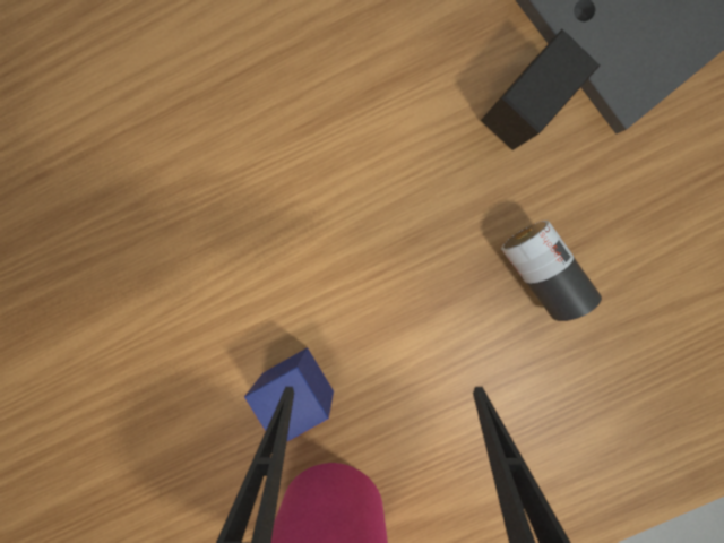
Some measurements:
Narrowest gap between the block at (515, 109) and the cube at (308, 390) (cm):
20.3 centimetres
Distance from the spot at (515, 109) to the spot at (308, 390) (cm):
21.1 centimetres
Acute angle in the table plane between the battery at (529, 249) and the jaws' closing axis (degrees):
53°
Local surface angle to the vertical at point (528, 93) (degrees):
90°
